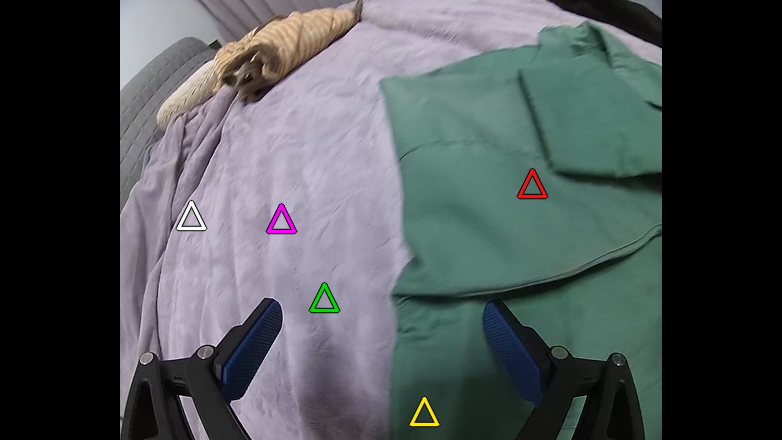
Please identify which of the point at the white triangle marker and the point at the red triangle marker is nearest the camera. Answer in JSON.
{"value": "point at the red triangle marker"}
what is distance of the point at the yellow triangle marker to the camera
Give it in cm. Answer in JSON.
{"value_cm": 9.4}
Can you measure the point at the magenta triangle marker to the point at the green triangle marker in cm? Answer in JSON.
{"value_cm": 9.7}
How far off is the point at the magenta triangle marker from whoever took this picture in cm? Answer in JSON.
{"value_cm": 20.9}
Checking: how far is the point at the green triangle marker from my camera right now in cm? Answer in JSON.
{"value_cm": 15.1}
